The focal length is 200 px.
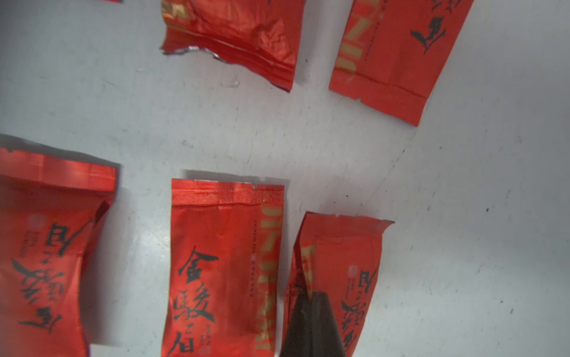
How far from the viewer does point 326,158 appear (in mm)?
112

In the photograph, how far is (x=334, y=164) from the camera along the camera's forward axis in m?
0.11

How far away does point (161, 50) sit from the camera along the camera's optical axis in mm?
96

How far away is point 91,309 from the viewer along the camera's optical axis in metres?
0.11

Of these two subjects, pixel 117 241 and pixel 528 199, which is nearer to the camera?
pixel 117 241

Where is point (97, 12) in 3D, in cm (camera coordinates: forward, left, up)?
(9.1, 8.9, 7.3)

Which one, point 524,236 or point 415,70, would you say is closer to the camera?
point 415,70

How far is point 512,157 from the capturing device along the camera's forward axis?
12.8cm

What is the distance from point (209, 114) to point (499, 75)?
169mm

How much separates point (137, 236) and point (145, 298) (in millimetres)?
34

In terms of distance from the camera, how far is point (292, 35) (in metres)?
0.09

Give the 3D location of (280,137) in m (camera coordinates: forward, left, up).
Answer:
(0.108, 0.007, 0.024)

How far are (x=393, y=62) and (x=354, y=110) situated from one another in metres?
0.03

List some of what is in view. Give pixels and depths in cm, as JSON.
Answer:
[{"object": "worktop", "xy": [462, 185], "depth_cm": 12.6}]

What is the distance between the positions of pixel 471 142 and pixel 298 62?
0.11 m

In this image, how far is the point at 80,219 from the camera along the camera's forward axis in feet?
0.29

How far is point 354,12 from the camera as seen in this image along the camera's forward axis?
99mm
